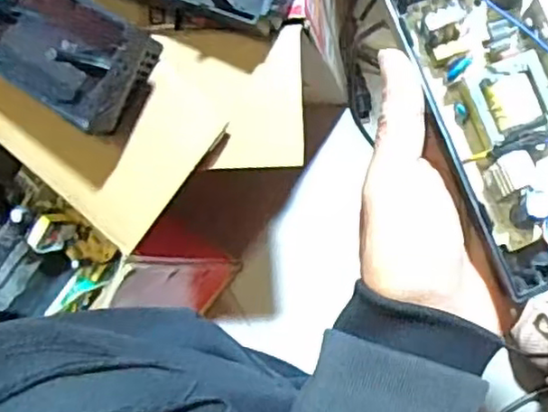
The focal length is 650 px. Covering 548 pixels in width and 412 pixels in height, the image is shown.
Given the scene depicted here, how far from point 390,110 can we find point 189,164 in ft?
0.983

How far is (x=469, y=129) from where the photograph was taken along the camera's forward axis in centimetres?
28.8

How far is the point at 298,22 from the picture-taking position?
0.542 m

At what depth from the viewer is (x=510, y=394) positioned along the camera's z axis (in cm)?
72.3

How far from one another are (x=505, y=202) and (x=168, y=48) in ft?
1.148

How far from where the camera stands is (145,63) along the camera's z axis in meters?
0.546

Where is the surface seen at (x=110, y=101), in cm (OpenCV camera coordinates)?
(-11.3, -7.7, 51.2)

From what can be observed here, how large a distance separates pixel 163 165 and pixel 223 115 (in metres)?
0.063

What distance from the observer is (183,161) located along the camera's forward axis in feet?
1.824

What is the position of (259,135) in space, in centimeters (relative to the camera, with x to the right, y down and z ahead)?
(-0.7, -5.9, 55.4)

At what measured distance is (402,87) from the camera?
11.06 inches

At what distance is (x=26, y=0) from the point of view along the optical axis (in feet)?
1.860

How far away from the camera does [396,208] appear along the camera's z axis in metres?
0.276

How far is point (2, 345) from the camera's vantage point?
31.8 centimetres

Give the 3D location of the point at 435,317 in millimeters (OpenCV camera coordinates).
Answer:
(71, 48, 273)
